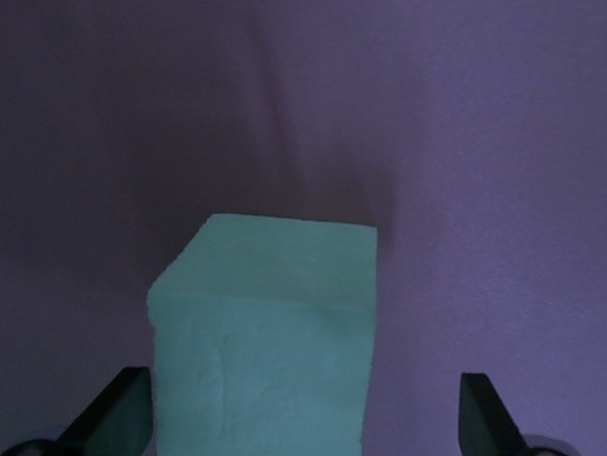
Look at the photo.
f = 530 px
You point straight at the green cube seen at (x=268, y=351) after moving 0 in left and 1 in up.
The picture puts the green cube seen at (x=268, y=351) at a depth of 5 in.
